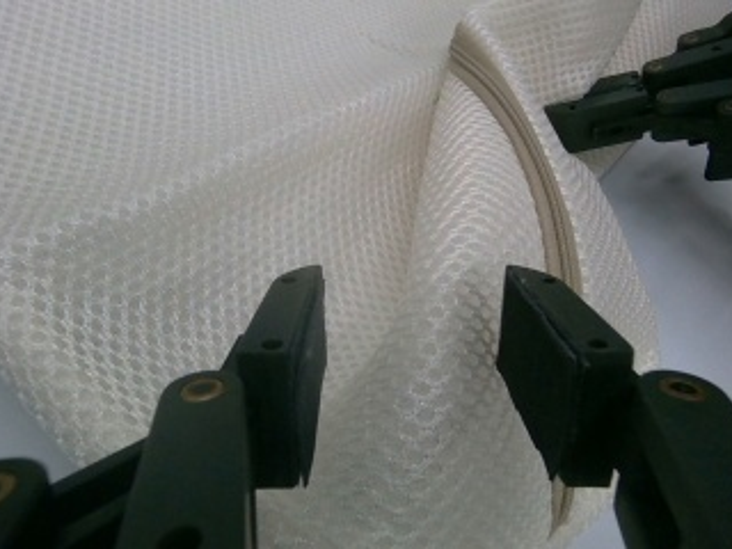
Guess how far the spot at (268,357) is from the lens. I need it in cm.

7.0

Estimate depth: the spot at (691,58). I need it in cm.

20.9

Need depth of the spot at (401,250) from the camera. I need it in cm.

17.4

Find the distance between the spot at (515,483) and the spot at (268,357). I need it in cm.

6.1

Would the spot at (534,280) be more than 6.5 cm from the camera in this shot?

yes

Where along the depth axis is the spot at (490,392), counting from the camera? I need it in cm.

10.2

